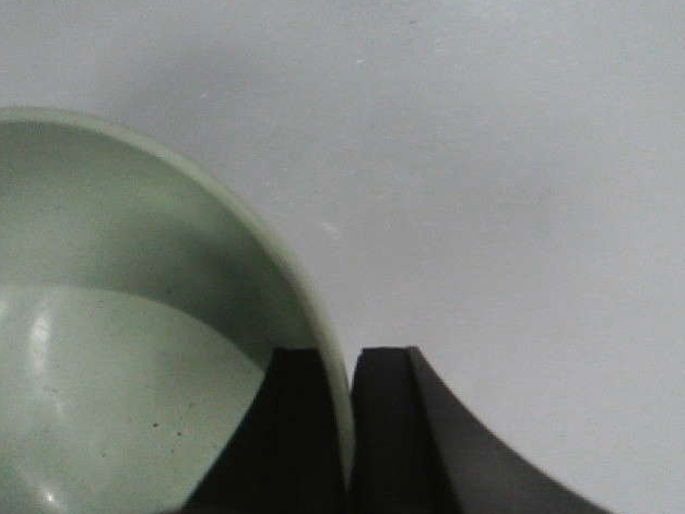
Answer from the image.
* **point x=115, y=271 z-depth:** 153 mm.
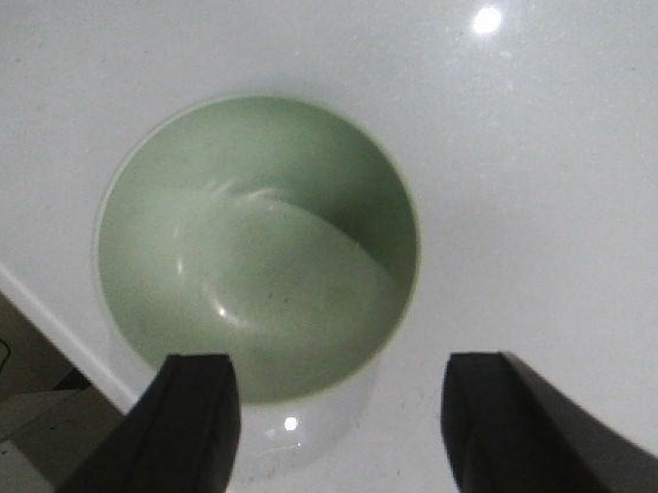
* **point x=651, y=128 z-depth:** 287 mm.
